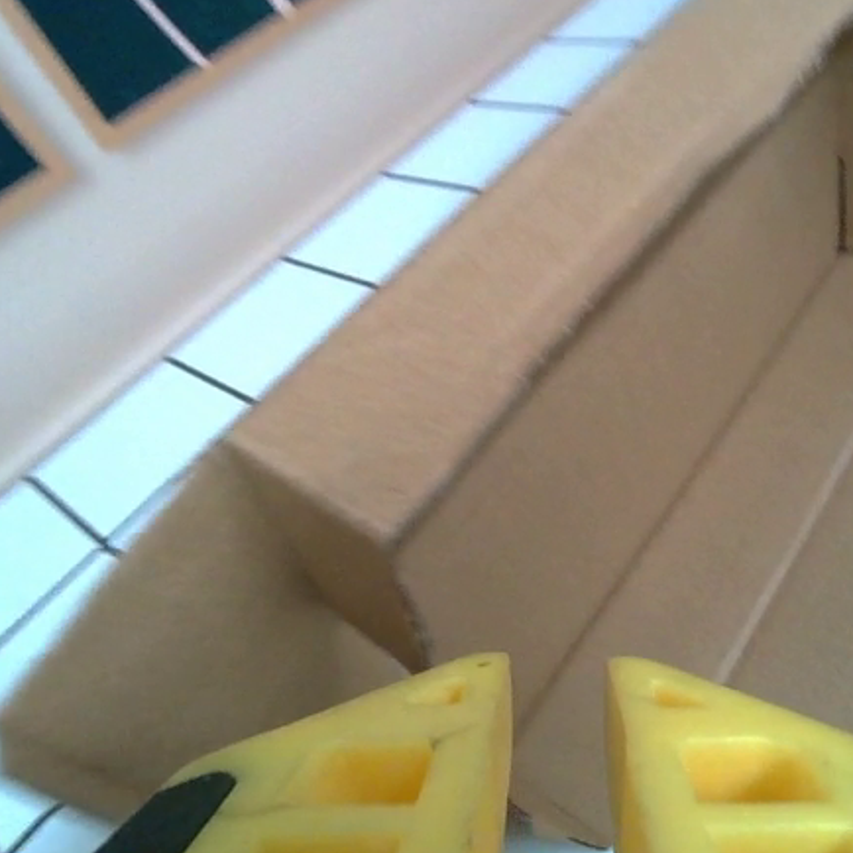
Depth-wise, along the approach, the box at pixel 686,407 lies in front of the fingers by 7 in.
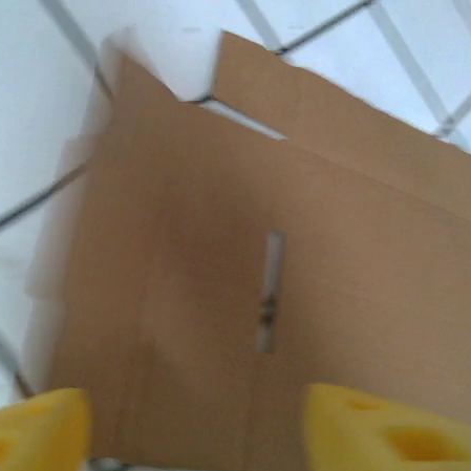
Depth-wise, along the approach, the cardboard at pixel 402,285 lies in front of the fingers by 5 in.
